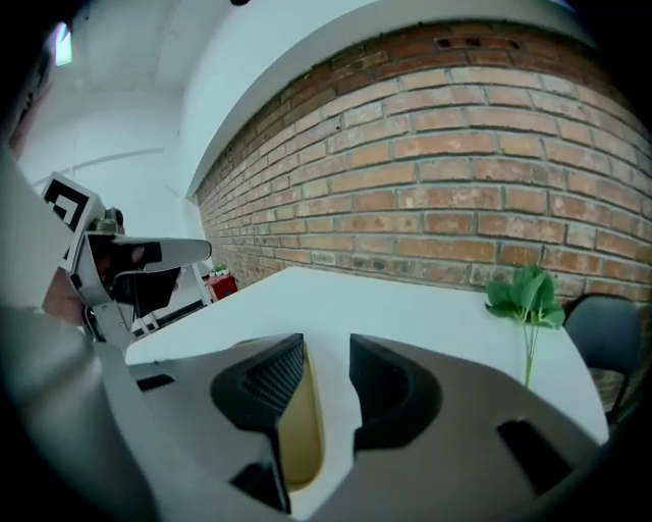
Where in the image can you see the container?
(293, 433)

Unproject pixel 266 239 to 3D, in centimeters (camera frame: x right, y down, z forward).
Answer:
(-29.0, -9.8, 70.8)

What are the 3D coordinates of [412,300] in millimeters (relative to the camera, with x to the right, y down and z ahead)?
(185, 89, 303)

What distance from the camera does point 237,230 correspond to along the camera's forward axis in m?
0.887

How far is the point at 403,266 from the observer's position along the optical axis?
1.216 ft

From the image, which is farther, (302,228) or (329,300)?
(302,228)

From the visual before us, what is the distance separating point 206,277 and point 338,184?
1.513 meters

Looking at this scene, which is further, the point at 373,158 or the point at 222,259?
the point at 222,259

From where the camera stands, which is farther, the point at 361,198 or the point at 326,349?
the point at 361,198

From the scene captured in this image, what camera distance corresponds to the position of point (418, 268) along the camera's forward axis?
350 millimetres

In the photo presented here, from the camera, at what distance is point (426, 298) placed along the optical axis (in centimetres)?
29.8

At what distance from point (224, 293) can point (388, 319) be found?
137.4 centimetres

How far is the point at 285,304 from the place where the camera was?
0.355 m

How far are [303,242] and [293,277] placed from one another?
13.9 cm

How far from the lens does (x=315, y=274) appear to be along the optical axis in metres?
0.511

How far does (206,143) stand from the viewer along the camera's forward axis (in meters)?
0.588

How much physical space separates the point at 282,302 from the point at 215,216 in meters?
1.208

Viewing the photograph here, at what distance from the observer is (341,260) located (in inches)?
19.01
